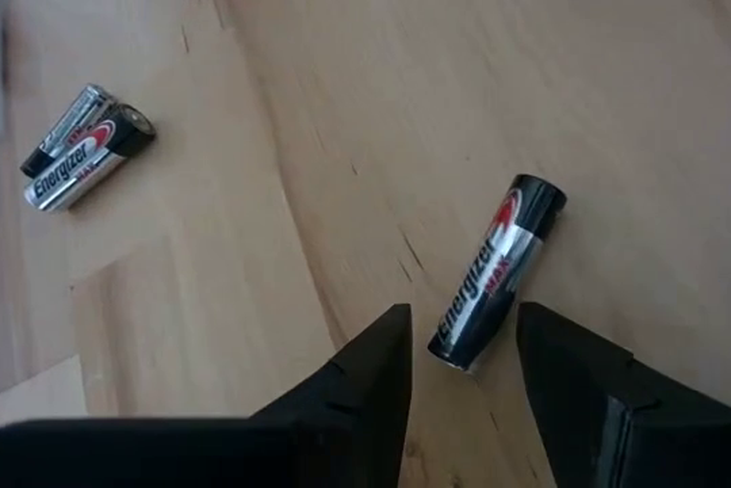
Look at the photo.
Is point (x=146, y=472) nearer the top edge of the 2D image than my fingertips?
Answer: No.
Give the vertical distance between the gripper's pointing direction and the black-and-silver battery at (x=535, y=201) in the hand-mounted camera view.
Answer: The black-and-silver battery at (x=535, y=201) is 3.0 cm up.
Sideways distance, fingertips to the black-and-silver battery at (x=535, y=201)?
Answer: Maybe 1.8 cm to the right.
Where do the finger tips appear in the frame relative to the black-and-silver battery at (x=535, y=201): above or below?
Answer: The finger tips appear below the black-and-silver battery at (x=535, y=201) in the frame.
